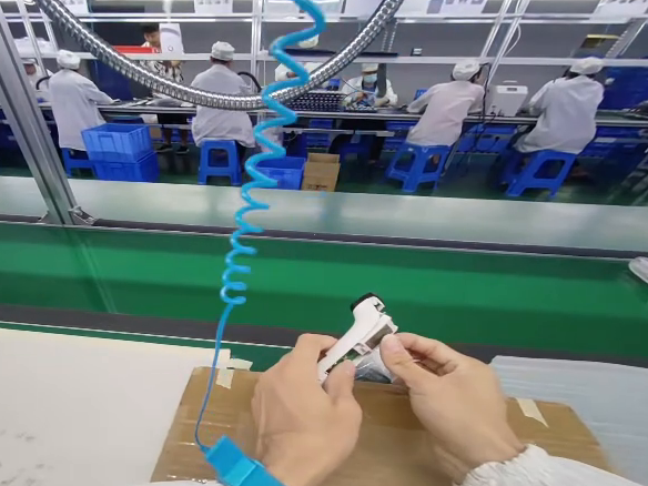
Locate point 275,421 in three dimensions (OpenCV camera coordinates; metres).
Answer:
(-0.030, 0.155, 0.204)

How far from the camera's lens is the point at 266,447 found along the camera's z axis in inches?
7.61

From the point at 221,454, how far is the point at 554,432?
0.312 metres

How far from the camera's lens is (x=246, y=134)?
3364 mm

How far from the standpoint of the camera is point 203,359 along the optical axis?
0.337 metres

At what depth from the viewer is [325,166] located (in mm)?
3038

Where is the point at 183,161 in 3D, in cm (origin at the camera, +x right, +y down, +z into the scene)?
(-209.6, -158.9, 512.5)

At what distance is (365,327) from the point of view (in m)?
0.285

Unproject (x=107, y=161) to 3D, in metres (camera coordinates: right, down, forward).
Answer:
(-2.033, -1.030, 3.095)

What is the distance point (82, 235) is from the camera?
69.3cm

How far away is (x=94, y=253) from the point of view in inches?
28.84

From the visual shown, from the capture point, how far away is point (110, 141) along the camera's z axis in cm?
297.6

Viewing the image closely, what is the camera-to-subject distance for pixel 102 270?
0.764 m
